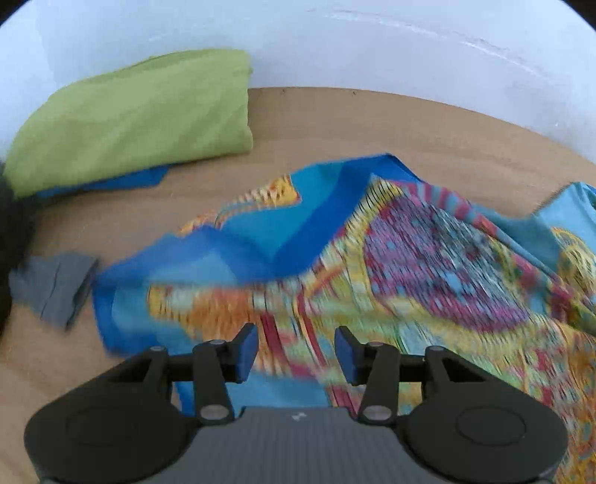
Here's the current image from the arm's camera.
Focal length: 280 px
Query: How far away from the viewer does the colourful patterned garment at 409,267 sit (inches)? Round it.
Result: Its depth is about 10 in.
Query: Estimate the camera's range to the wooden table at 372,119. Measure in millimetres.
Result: About 424 mm from the camera.
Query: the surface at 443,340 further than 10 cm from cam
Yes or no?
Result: Yes.
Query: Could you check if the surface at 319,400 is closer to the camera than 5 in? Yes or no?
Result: No.
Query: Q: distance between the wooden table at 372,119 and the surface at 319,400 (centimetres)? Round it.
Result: It's about 43 cm.
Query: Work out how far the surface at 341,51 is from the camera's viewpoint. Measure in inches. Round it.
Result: The surface at 341,51 sits about 17 in away.
